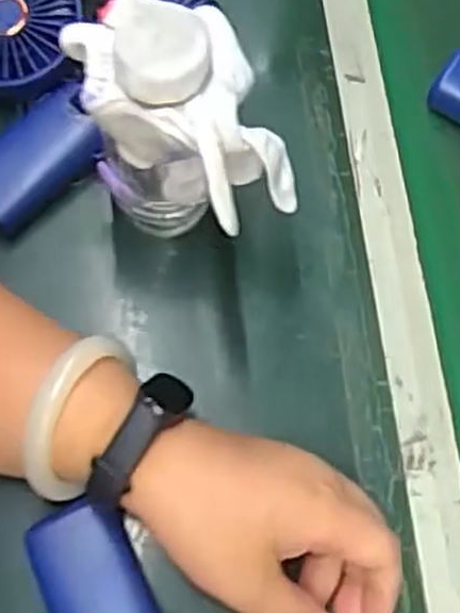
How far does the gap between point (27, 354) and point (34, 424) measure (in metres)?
0.03

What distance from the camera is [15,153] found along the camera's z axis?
45.0cm

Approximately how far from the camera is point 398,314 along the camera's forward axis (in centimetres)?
47.9

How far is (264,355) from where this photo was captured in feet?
1.51

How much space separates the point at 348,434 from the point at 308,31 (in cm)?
24.6

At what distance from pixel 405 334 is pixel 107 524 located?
0.616 feet

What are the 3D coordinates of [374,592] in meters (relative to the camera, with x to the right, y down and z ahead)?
(0.063, 0.123, 0.407)

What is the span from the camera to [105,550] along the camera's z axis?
0.40 metres

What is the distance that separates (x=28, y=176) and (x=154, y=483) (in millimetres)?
177

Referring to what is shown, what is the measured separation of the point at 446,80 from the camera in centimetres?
50.8

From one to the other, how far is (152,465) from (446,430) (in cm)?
16.8

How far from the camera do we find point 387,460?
0.45m

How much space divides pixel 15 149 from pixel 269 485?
0.726 feet

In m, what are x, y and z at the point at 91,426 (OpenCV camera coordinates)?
(-0.063, 0.052, 0.392)

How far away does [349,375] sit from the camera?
0.46 metres

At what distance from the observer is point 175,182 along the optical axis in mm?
397

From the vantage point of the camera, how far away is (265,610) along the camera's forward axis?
0.38m

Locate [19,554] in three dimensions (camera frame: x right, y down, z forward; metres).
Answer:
(-0.102, 0.117, 0.429)
